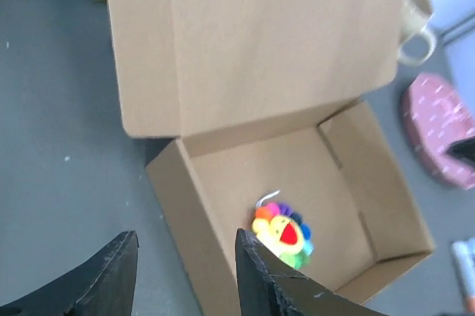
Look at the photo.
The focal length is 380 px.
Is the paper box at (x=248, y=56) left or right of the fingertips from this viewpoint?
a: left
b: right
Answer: b
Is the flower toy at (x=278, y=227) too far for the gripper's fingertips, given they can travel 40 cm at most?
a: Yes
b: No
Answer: b
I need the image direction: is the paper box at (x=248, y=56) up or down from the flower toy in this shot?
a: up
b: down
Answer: a
